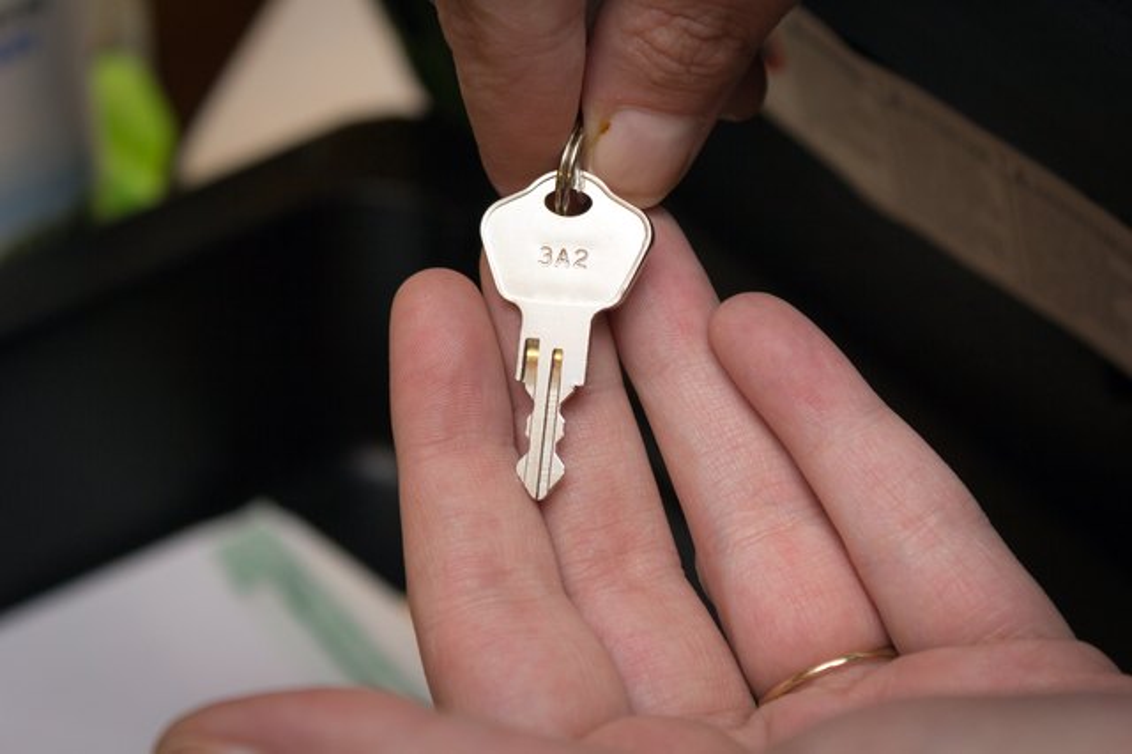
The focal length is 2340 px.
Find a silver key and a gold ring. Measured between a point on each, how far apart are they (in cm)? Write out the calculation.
Silver key: at (561, 291), depth ≈ 33.0 cm
Gold ring: at (826, 669), depth ≈ 31.2 cm
Offset across the image ≈ 6.2 cm
Depth offset = 33.0 - 31.2 = 1.8 cm
Distance = √(offset across the image² + depth offset²) = √(6.2² + 1.8²) = 6.5 cm
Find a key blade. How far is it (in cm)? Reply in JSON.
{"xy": [550, 384], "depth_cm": 32.7}
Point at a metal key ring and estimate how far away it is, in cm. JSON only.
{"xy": [570, 169], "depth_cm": 33.2}
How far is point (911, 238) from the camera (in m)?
0.390
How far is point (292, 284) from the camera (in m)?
0.456
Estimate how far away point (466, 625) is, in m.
0.300
